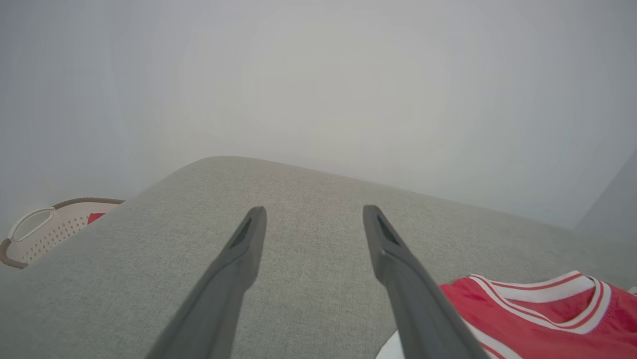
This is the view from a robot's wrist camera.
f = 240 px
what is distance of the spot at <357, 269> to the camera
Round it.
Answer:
approximately 10 inches
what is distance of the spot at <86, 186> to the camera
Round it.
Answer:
approximately 26 inches
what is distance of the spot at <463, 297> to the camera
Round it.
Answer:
approximately 9 inches
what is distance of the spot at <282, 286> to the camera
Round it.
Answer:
approximately 9 inches
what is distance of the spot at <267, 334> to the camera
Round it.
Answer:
approximately 8 inches
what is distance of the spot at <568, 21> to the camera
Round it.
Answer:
approximately 18 inches
